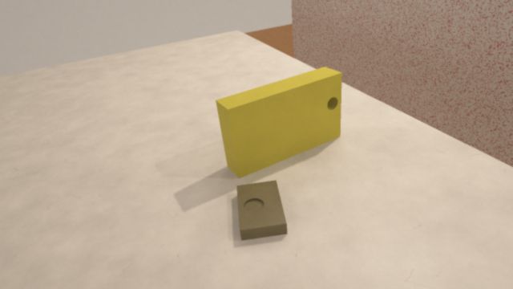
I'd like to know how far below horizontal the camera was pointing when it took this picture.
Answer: 30°
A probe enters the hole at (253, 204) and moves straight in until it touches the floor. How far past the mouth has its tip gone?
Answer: 0.4 centimetres
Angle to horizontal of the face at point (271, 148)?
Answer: 90°
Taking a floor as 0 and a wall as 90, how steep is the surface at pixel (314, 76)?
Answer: 1°
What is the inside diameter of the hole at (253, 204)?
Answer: 2.6 centimetres
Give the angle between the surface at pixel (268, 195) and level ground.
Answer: 0°
